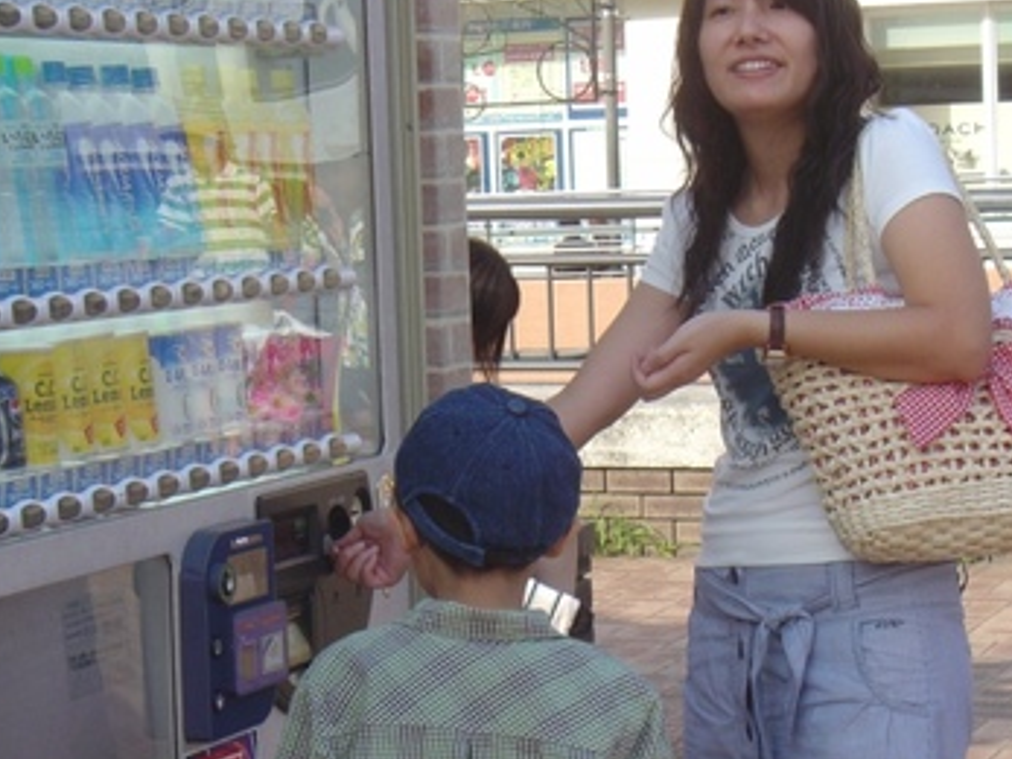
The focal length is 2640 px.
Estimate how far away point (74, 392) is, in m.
3.484
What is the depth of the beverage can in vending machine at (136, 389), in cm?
361.5
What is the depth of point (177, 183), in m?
3.670
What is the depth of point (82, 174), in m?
3.490
